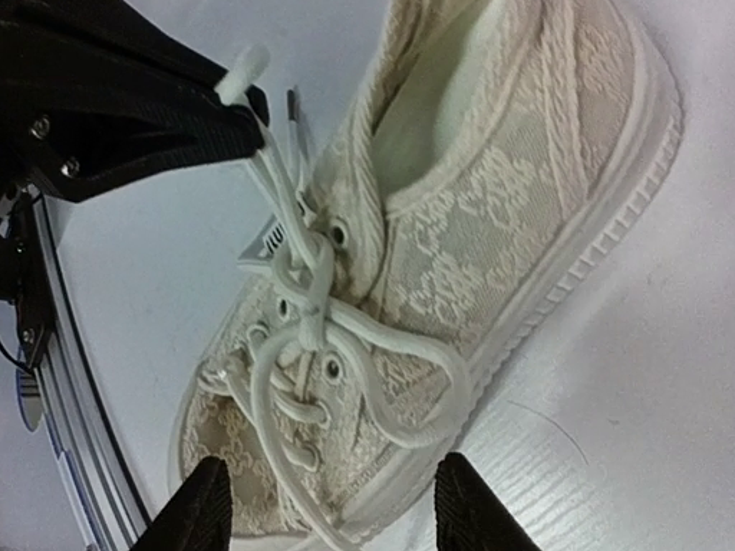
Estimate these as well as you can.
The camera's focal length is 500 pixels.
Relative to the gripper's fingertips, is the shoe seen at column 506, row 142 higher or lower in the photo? The shoe seen at column 506, row 142 is higher in the photo.
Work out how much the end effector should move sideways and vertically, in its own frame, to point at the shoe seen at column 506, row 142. You'd move 3.3 cm to the right and 6.0 cm up.
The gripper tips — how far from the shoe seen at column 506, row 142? 7.6 cm away.
